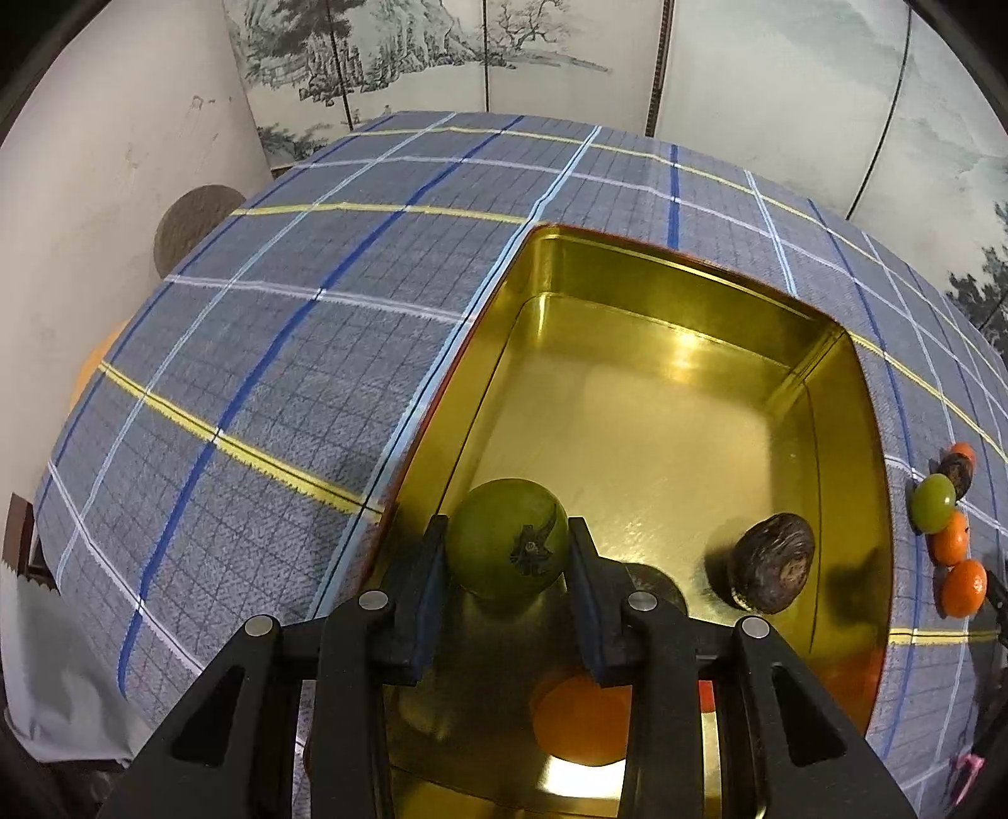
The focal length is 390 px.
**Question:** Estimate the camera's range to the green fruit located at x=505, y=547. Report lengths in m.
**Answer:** 0.10 m

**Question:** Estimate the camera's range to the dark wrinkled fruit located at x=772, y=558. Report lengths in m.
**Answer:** 0.11 m

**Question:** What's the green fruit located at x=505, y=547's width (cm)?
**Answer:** 3 cm

